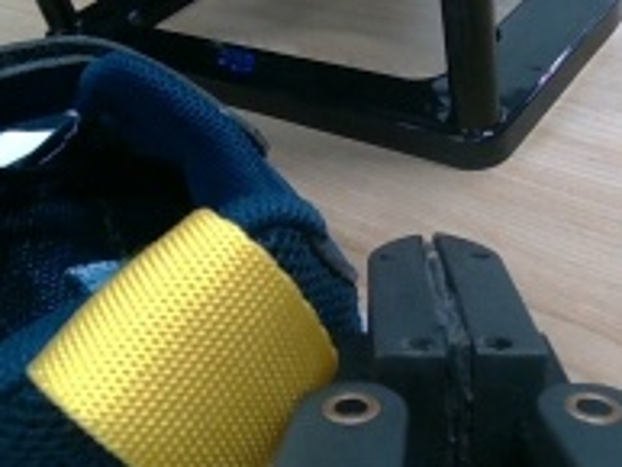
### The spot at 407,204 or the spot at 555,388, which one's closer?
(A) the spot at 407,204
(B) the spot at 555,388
(B) the spot at 555,388

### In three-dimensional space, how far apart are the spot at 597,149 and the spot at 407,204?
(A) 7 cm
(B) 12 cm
(A) 7 cm

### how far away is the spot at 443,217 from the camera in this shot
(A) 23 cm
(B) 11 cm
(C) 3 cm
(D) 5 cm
(A) 23 cm

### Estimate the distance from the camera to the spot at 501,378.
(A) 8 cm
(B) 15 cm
(A) 8 cm

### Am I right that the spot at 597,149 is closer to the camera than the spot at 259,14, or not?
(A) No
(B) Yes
(B) Yes

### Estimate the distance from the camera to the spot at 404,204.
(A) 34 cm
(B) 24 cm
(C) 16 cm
(B) 24 cm

